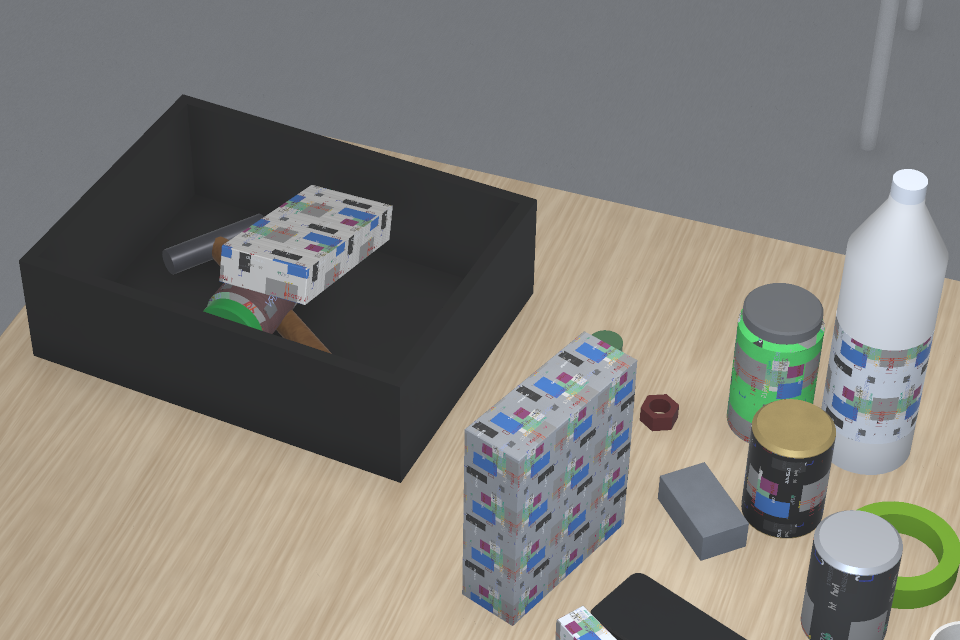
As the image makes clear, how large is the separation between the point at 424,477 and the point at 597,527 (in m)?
0.181

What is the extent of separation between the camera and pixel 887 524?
6.189ft

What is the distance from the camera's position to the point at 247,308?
2.153m

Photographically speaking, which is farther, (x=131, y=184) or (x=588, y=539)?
(x=131, y=184)

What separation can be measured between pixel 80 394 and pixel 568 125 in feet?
5.756

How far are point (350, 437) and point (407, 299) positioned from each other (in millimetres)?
241

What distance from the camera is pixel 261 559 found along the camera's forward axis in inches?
78.53

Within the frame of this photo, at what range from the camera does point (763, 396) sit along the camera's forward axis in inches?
81.20

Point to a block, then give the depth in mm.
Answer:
(703, 511), 2005 mm

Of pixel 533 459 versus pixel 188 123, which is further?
pixel 188 123

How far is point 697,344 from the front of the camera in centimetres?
222.0

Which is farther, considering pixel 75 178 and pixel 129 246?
pixel 75 178

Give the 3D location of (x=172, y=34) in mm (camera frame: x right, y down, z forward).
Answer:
(-542, -503, 3963)

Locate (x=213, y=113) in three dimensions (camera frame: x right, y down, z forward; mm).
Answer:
(-272, -211, 2299)

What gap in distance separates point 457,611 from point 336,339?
371 millimetres

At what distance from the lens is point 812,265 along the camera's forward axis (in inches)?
91.14

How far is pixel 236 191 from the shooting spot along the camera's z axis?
235.4 cm

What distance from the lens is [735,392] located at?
2089mm
